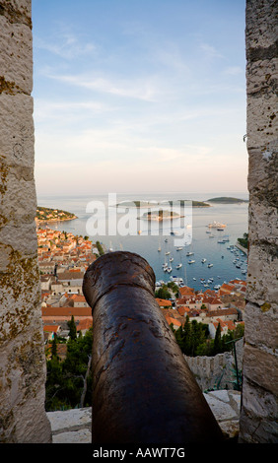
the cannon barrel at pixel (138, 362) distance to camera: 5.5 feet
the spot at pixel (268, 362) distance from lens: 5.6 feet
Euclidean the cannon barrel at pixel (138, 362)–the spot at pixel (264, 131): 3.8 feet
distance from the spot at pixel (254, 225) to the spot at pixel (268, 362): 2.0 feet
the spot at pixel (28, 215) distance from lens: 5.5 feet
